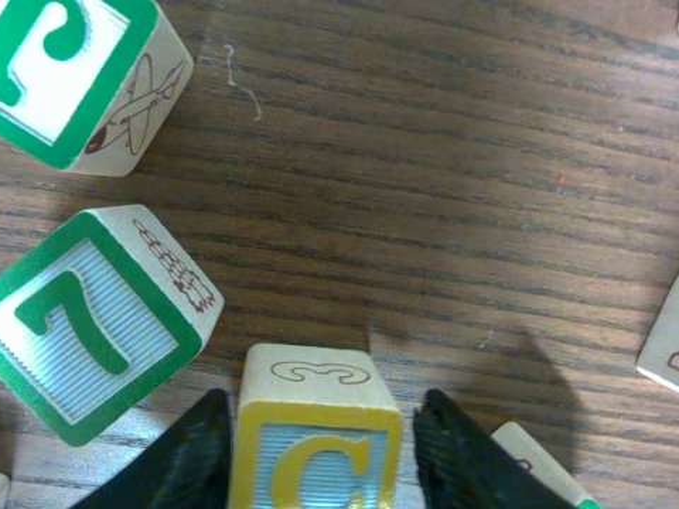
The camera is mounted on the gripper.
Input: Give me the range from the camera to the green-lettered block at pixel x=33, y=64.
Output: 0.066 m, roughly.
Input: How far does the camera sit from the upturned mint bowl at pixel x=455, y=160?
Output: I can't see the upturned mint bowl here.
